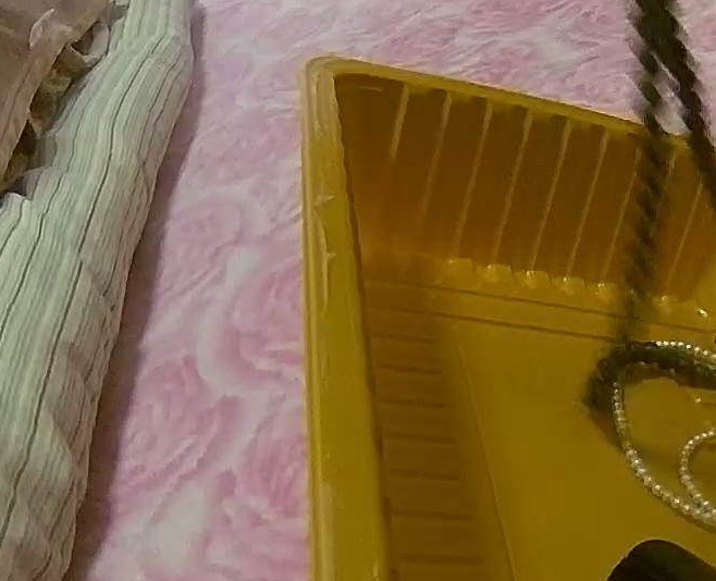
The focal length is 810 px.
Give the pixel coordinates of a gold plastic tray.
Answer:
(348, 445)

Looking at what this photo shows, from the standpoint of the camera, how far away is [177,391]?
424 millimetres

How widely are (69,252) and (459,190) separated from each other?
25.0 cm

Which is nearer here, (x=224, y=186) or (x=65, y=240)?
(x=65, y=240)

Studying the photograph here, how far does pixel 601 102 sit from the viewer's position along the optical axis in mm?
516

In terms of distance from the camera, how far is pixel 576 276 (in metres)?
0.321

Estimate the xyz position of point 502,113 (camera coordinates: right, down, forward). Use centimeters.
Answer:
(5.2, -6.7, 29.3)

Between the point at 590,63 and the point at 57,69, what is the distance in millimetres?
477

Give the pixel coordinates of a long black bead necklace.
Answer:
[652,22]

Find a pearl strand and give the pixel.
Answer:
(706, 457)

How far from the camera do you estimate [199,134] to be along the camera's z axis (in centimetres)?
72.9

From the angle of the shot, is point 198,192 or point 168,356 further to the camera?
point 198,192

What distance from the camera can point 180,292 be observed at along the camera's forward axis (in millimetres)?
507

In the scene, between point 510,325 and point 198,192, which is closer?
point 510,325

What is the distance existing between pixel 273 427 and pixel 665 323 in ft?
0.595

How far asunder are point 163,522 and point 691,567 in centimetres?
24.0

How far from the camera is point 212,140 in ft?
2.317

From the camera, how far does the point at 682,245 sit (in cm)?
32.3

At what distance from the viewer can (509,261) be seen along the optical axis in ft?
1.034

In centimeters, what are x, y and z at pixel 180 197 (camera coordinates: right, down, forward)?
(-14.0, -7.6, 63.0)
